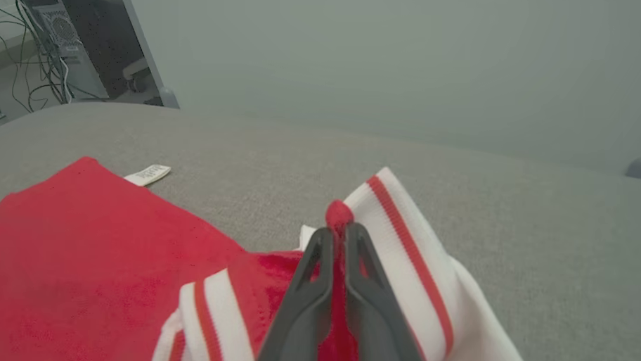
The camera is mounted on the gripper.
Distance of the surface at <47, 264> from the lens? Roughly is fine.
22 cm
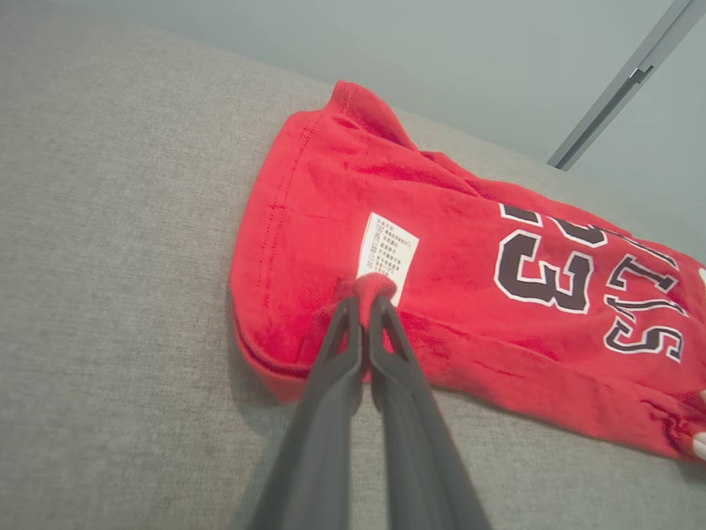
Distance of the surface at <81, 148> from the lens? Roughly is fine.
18 cm
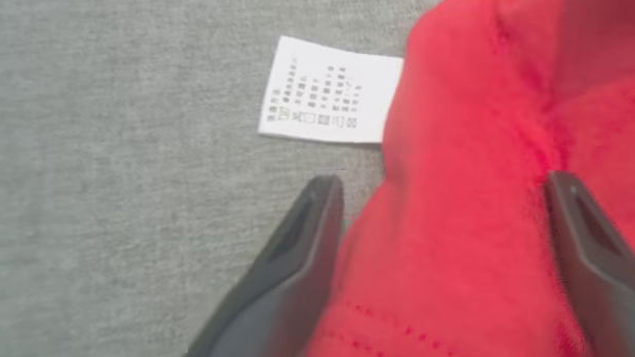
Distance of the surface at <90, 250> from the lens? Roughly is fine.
12 cm
